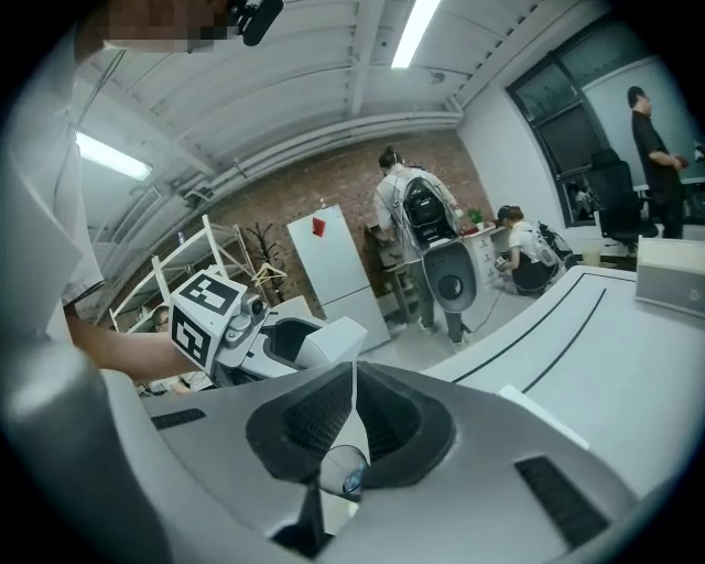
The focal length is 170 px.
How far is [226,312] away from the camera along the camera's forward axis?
0.141 metres

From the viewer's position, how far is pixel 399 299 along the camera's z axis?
196.3 centimetres

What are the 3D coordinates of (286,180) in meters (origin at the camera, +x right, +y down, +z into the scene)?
(-0.882, -1.317, 1.936)

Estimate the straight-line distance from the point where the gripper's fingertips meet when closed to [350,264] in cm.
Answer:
144.3

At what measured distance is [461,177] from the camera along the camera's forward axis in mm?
2105

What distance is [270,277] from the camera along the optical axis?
162.0 centimetres

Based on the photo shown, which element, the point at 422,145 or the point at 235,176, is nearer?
the point at 235,176

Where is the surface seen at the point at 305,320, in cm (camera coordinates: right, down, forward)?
(-6.5, 5.5, 21.8)

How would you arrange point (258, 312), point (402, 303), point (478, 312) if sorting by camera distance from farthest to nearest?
point (402, 303), point (478, 312), point (258, 312)

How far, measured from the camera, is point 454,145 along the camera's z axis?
6.709 ft

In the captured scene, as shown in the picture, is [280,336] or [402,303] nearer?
[280,336]

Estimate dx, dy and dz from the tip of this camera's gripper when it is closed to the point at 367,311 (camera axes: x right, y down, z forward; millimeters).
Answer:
(141, 256, 1489)

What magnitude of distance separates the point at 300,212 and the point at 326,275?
105.3 centimetres

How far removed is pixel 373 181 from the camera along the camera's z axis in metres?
2.033

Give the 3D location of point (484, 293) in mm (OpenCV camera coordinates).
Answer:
(1588, 173, 1724)

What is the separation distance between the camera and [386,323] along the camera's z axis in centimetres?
207.1

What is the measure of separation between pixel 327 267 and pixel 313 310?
2.857 ft

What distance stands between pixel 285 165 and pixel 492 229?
9.164 feet

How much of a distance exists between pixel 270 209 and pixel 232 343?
2.280 meters

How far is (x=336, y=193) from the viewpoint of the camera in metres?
2.014

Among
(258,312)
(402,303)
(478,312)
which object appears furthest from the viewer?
(402,303)

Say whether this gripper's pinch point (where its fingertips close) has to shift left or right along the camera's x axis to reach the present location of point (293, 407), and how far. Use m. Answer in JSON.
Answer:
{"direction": "left", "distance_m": 0.019}

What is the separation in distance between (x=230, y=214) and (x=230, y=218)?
63 mm

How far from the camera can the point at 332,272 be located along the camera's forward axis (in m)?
1.528

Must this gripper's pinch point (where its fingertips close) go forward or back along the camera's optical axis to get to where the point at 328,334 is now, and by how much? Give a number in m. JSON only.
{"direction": "forward", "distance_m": 0.057}

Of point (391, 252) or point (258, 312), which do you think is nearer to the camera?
point (258, 312)

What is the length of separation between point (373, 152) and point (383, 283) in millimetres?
1836
